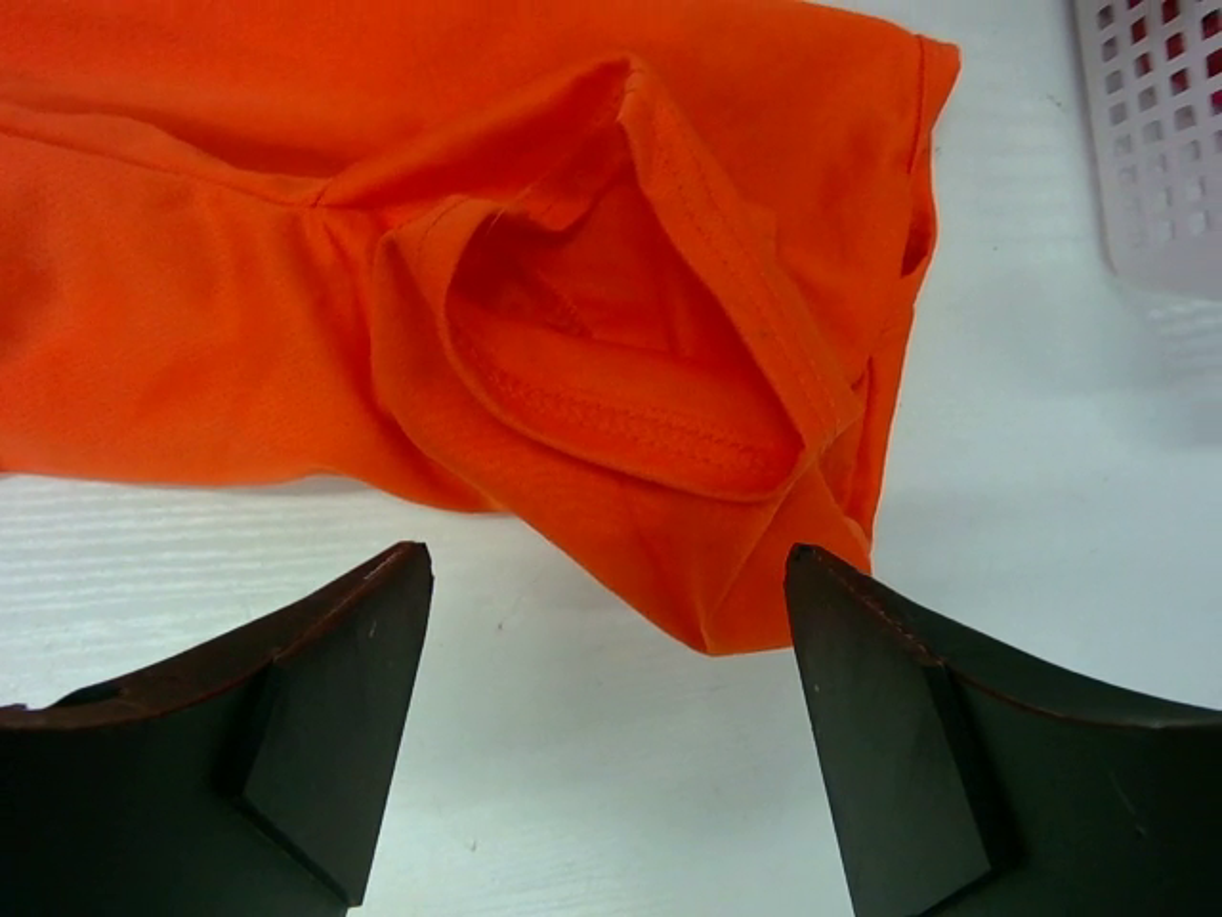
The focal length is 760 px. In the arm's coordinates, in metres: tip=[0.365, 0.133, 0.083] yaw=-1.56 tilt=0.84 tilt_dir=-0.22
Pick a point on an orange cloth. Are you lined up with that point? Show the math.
Orange cloth: pixel (569, 266)
Going straight down, the gripper lands at: (580, 542)
Gap right in the image ≈ 0.003 m
Gap up in the image ≈ 0.067 m
Image right, in the arm's axes = (cos(yaw), sin(yaw)) = (cos(-1.56), sin(-1.56)) = (0.011, -1.000)
Image up, in the arm's axes = (-sin(yaw), cos(yaw)) = (1.000, 0.011)
Move = gap right × image right + gap up × image up = 0.003 × (0.011, -1.000) + 0.067 × (1.000, 0.011) = (0.067, -0.002) m
Goal = tip + move = (0.365, 0.133) + (0.067, -0.002) = (0.432, 0.131) m
Length of the move = √(0.067² + (-0.002)²) = 0.067 m
Lined up (within 0.02 m)? 0.067 ≥ 0.02, so no
